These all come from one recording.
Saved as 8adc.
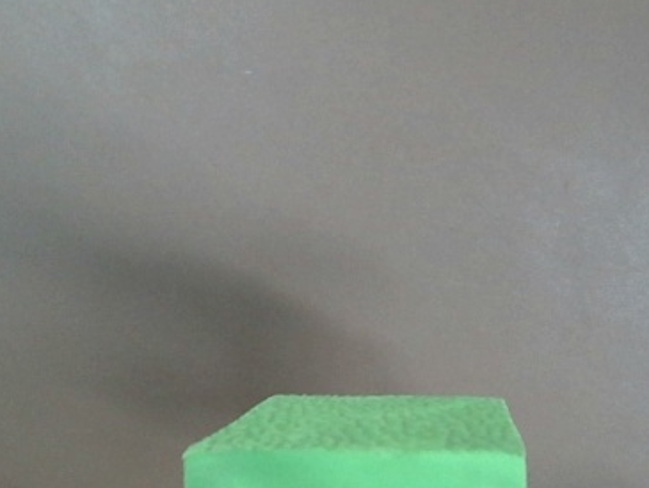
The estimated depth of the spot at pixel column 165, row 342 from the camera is 34 cm.
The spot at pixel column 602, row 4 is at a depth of 30 cm.
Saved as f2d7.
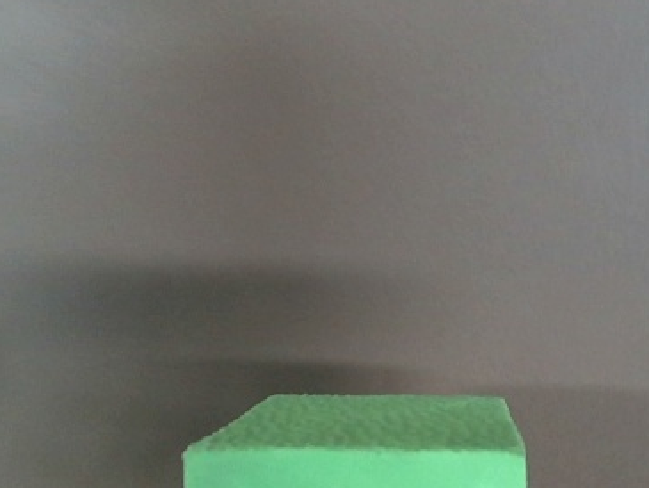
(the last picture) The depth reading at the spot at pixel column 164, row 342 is 31 cm.
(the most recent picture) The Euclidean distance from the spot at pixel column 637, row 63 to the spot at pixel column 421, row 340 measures 13 cm.
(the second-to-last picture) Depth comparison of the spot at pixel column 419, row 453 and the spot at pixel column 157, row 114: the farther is the spot at pixel column 157, row 114.
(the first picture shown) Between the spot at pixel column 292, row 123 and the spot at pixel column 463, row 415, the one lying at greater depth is the spot at pixel column 292, row 123.
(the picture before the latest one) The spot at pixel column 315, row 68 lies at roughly 33 cm from the camera.
